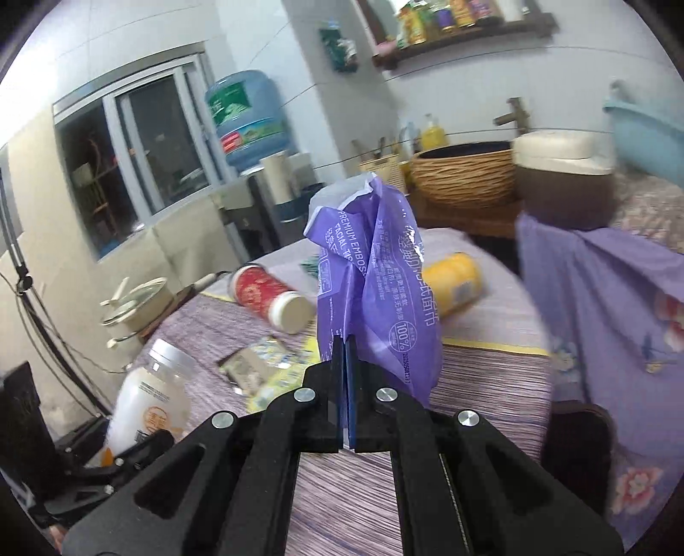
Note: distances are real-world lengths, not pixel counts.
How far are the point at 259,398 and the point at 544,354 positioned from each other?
341mm

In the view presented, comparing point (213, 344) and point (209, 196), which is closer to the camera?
point (213, 344)

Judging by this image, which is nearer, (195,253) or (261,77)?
(261,77)

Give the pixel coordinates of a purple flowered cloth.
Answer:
[606, 308]

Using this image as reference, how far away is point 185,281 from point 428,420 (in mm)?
1182

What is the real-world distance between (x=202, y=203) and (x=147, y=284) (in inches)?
17.03

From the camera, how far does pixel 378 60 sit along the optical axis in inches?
31.92

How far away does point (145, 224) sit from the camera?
87.5cm

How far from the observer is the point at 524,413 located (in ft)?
0.58

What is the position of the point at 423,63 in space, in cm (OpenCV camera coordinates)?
(32.0, -84.1, 75.0)

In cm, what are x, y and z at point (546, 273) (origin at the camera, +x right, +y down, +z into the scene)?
(43.8, -0.6, 44.1)

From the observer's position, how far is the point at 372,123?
0.90 meters

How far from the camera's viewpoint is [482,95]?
0.68 meters

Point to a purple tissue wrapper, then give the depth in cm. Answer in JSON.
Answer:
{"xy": [376, 282], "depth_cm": 12.7}

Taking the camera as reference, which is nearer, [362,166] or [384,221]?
[384,221]

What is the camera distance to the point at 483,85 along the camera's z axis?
65.5 centimetres

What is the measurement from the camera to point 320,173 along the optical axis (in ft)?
3.13

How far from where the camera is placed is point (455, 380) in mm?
245

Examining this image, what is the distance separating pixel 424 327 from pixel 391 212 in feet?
0.21

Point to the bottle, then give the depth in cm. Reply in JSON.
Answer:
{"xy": [147, 410], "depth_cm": 13.0}
